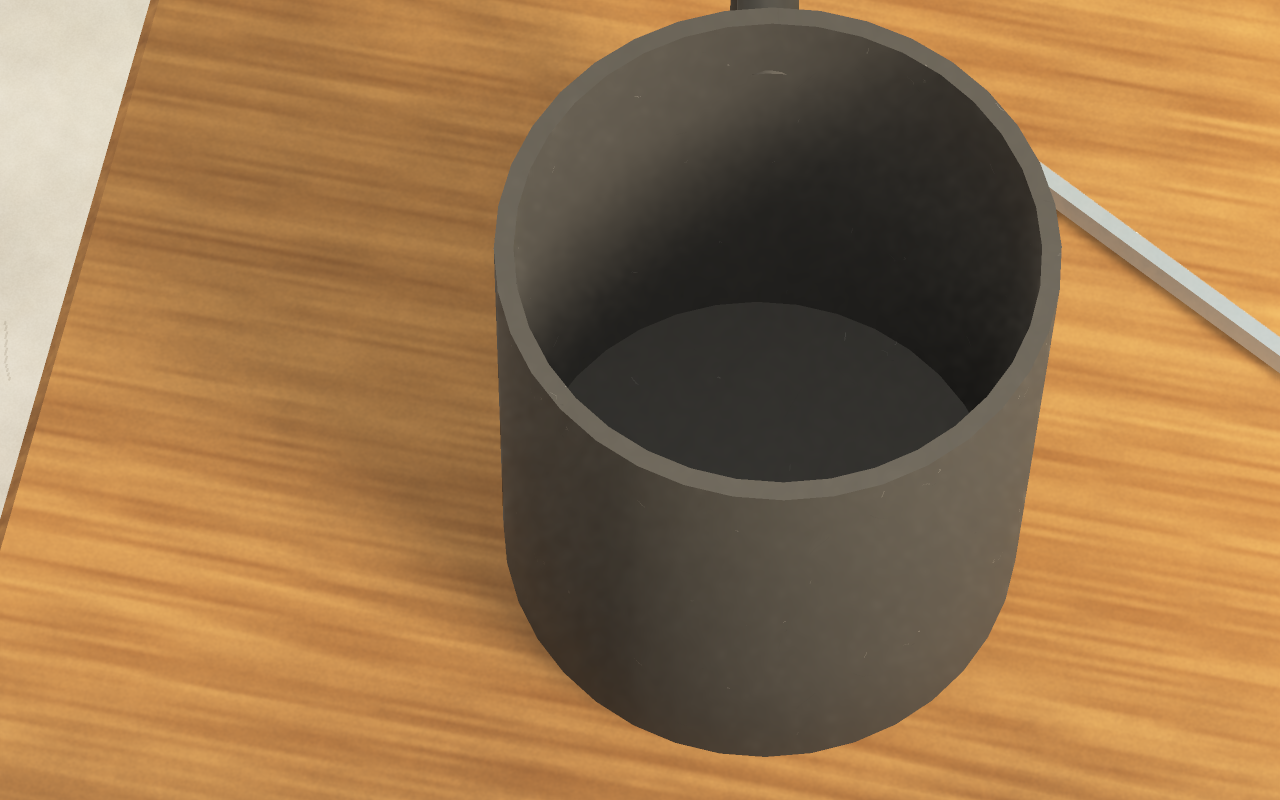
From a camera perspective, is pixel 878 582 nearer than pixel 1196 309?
Yes

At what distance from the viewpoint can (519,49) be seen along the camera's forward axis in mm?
899

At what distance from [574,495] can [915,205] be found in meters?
0.09

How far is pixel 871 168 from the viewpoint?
0.82 m

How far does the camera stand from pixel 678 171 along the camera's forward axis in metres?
0.83

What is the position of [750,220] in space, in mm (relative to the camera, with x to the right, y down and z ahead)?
(18, -30, 846)

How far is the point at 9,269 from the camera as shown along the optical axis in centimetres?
177.7

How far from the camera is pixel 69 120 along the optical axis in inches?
71.09

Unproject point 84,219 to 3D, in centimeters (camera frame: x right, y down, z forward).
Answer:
(-19.6, -6.4, 178.6)

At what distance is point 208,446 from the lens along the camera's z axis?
86.1 cm

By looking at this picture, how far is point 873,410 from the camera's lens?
86.1 centimetres

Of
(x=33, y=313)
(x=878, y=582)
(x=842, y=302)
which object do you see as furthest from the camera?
(x=33, y=313)

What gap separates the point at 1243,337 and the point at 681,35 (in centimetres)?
13.2

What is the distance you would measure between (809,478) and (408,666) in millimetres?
75

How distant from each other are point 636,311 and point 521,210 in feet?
0.28

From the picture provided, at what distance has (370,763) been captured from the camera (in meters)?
0.83

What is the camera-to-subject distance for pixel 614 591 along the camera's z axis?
0.80m

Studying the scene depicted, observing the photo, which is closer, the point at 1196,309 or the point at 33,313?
the point at 1196,309

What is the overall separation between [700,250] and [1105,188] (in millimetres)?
80

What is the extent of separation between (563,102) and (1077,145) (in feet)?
0.45

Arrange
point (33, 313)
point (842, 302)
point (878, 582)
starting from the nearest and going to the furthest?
point (878, 582), point (842, 302), point (33, 313)

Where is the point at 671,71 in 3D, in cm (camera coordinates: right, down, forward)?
(0.5, -5.2, 79.9)
